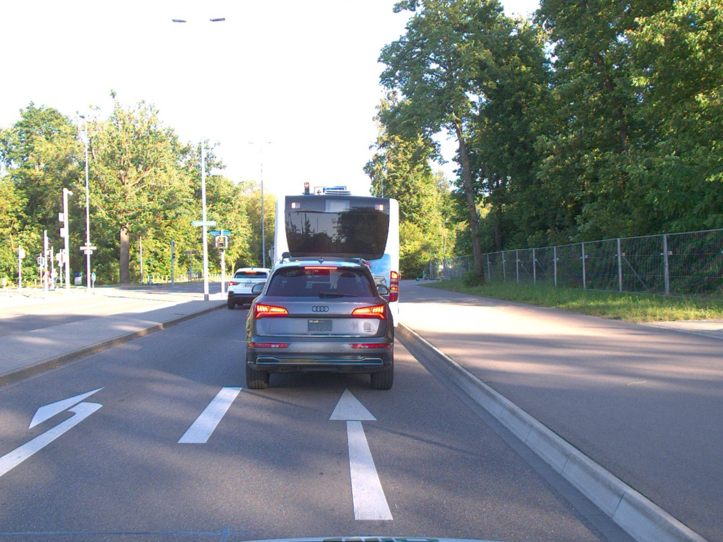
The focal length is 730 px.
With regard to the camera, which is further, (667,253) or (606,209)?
(606,209)

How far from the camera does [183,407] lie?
312 inches

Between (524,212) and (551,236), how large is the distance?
482 centimetres

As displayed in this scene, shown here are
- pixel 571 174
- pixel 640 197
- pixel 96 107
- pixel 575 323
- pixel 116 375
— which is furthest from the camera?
pixel 96 107

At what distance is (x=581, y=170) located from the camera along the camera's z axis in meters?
36.5

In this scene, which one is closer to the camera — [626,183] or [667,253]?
[667,253]

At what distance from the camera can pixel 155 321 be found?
743 inches

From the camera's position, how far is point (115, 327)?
667 inches

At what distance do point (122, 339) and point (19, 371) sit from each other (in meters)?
4.99

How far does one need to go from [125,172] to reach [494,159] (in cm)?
3982

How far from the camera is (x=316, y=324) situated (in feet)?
28.5

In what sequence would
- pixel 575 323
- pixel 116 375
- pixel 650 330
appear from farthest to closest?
pixel 575 323 > pixel 650 330 > pixel 116 375

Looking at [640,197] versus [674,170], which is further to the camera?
[640,197]

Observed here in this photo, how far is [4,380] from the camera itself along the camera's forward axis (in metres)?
9.35

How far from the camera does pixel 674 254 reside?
24969 millimetres

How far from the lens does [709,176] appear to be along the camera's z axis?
20.4 metres

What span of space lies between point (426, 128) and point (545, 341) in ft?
92.3

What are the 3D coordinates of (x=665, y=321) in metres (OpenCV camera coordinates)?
(6.54, 1.04, 15.90)

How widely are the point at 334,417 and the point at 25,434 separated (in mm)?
2974

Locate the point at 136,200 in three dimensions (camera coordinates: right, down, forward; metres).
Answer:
(-22.13, -6.61, 71.25)

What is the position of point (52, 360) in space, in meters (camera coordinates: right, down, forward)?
(-4.72, 1.30, 11.00)

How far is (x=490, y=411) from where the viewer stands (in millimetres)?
7907

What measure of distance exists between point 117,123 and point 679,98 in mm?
58439
